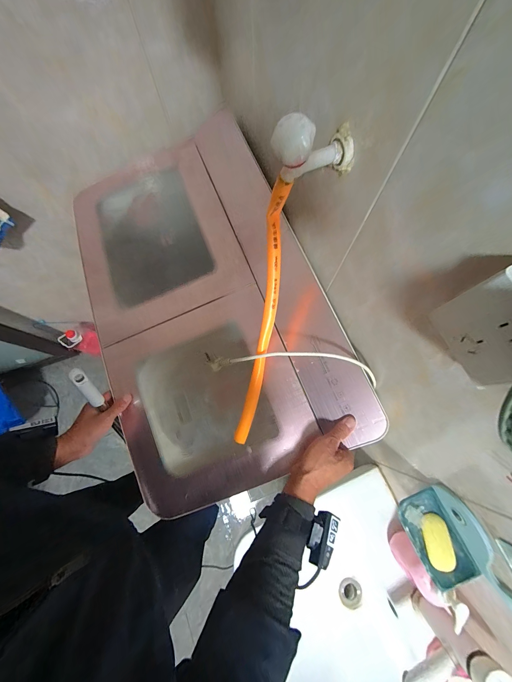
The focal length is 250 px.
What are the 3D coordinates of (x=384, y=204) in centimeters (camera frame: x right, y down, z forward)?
(15.3, -16.2, 29.6)

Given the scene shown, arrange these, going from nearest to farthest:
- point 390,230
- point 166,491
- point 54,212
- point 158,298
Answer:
point 390,230
point 166,491
point 158,298
point 54,212

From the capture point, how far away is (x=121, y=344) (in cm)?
57.8

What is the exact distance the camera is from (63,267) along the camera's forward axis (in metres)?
1.02

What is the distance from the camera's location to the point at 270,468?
18.45 inches

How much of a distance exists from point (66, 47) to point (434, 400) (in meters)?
0.94

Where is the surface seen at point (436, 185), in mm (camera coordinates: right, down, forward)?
(166, -143, 229)

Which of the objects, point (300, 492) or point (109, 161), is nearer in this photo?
point (300, 492)

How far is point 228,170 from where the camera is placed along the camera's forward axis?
23.60 inches

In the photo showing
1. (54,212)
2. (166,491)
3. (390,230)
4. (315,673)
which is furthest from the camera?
(54,212)

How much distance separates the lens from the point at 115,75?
1.986ft

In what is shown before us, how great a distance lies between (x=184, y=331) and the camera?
1.880 ft

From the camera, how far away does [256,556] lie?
0.36 meters

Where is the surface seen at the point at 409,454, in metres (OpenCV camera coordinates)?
(0.285, 0.210, 0.462)

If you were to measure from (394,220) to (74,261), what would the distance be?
45.51 inches

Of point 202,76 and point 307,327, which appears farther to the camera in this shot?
point 202,76

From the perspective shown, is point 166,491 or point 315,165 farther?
point 166,491

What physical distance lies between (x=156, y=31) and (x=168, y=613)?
1.30m

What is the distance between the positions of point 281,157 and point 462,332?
0.26 m

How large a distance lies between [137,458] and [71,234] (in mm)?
846

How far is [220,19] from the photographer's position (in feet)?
1.96

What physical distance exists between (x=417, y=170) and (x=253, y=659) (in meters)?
0.53

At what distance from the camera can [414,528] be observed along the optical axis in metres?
0.42
